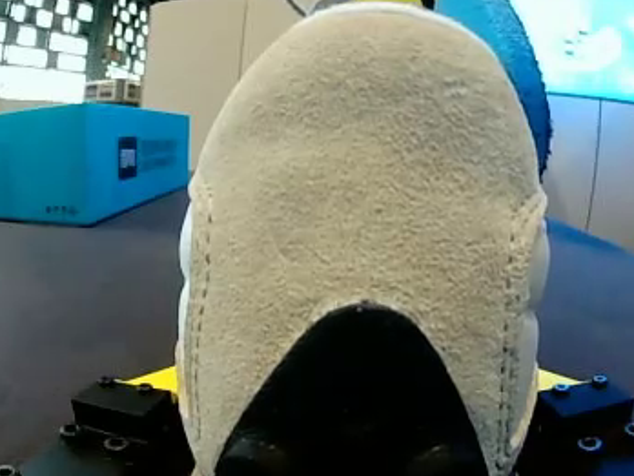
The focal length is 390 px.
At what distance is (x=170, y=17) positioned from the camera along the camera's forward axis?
90.57 inches

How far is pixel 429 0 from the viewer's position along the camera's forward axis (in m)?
0.10

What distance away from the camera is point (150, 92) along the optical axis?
98.46 inches

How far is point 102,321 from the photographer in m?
0.20

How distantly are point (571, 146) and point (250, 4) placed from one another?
2.28m

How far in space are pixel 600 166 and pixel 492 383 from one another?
2.66 m

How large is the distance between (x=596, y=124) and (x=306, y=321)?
265.3cm

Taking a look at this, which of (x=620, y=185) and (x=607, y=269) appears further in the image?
(x=620, y=185)

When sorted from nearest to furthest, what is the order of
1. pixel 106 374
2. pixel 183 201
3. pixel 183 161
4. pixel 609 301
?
pixel 106 374 → pixel 609 301 → pixel 183 201 → pixel 183 161

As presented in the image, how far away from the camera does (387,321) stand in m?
0.05

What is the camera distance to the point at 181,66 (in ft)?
7.88

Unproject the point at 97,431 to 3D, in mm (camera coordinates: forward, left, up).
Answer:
(63, 46, -40)

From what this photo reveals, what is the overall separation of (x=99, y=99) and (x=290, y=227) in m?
4.63

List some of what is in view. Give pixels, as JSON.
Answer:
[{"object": "heel collar", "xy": [494, 62]}]

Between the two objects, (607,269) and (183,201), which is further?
(183,201)

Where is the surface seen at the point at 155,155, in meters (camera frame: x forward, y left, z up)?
(0.567, 0.259, 0.126)

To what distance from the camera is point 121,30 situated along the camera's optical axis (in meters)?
4.82

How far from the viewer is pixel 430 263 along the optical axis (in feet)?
0.18
